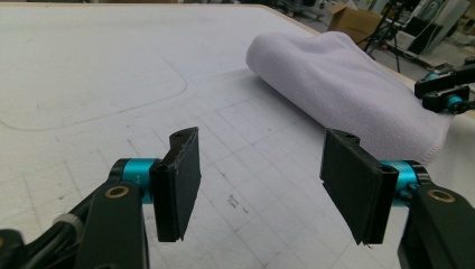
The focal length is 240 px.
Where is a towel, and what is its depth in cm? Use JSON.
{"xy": [347, 95], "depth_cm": 20.8}
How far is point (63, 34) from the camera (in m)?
0.26
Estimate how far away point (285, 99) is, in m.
0.26
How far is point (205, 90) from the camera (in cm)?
24.0
